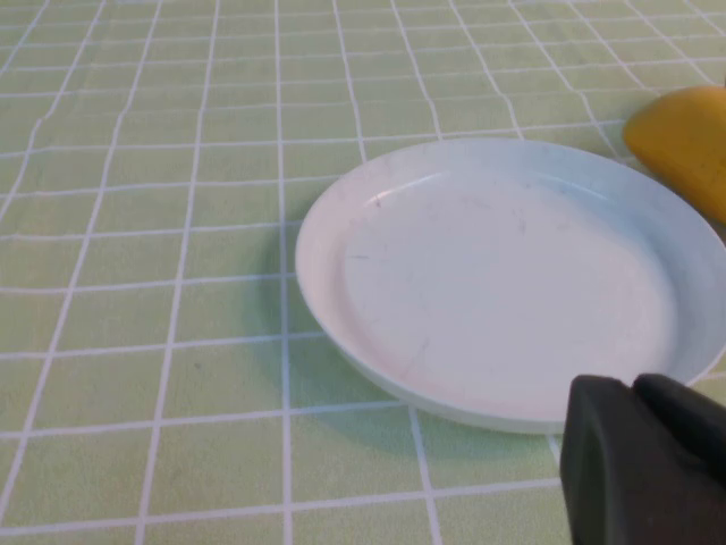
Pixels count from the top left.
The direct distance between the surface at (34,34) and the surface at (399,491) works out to 482 mm.
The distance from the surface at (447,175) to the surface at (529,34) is 222 mm.
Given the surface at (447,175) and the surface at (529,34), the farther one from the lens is the surface at (529,34).
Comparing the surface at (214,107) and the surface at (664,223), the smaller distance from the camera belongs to the surface at (664,223).
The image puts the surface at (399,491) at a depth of 241 mm.
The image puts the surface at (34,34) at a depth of 540 mm.
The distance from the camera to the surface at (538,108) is 442 mm.
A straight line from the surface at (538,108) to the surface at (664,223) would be 142 mm long.
